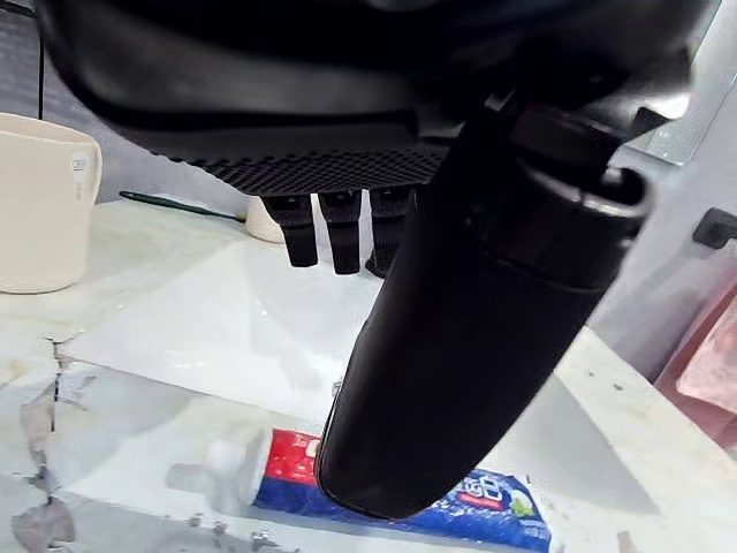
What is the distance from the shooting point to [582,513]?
270 millimetres

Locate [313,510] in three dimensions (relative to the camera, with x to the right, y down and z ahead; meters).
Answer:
(-0.036, 0.109, 0.173)

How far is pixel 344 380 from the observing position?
7.4cm

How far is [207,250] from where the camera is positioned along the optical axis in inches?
17.72

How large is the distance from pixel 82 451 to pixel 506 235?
0.762 feet

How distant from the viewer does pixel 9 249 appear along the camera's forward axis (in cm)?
23.0

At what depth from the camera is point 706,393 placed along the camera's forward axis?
2.205ft

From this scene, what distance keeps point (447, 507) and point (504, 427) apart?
6.29 inches

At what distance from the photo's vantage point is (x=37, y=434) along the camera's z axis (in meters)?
0.17

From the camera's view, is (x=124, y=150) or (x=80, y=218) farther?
(x=124, y=150)

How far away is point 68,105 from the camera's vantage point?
0.52 m

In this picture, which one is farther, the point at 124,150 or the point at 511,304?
the point at 124,150

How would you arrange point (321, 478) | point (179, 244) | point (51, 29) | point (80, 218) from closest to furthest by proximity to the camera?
point (51, 29) → point (321, 478) → point (80, 218) → point (179, 244)

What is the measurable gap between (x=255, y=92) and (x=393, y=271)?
0.03 meters

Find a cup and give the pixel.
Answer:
[40,203]

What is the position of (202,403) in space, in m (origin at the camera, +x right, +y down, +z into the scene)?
(-0.123, 0.075, 0.231)

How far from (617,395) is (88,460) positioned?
0.60 m

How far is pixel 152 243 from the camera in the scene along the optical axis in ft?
1.35
